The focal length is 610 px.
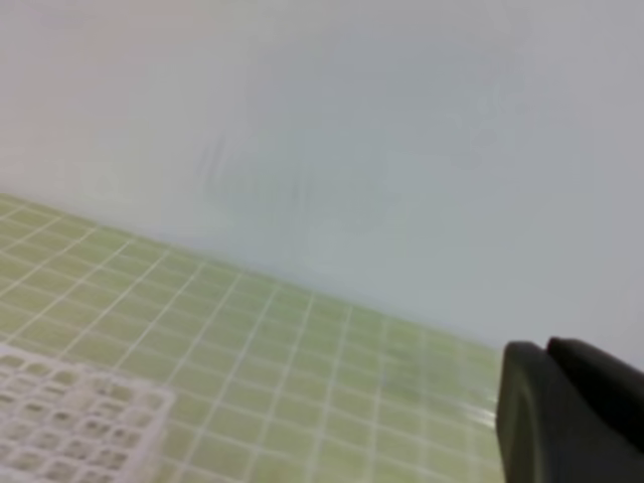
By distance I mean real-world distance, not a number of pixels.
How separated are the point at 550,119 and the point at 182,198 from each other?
0.441 meters

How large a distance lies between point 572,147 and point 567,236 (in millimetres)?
109

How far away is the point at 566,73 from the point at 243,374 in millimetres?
447

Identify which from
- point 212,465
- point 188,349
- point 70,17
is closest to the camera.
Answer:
point 212,465

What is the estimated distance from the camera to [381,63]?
66.0 centimetres

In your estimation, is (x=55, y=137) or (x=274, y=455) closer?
(x=274, y=455)

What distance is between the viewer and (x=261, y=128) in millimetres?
720

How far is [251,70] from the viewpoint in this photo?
0.691 metres

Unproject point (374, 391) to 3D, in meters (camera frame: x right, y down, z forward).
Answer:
(0.066, 0.138, 0.633)

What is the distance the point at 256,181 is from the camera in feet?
2.463

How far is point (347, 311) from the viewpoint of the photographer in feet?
2.568

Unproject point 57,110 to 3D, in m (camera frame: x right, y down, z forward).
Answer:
(-0.307, -0.180, 0.748)

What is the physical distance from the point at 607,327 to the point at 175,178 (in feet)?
1.852

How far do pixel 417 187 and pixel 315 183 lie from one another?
0.398 feet

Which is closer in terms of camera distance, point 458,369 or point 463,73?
point 463,73

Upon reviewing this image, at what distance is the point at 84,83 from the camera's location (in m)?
0.729

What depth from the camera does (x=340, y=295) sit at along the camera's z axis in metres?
0.799

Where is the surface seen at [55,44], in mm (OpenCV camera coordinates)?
(-295, -247, 713)

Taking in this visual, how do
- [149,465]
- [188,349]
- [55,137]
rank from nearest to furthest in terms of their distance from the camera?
[149,465] → [188,349] → [55,137]

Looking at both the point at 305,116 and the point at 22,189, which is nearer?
the point at 305,116

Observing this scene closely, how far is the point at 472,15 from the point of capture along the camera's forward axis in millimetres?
621

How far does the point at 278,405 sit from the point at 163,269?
0.859 feet

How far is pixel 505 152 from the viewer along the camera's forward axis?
0.684 m
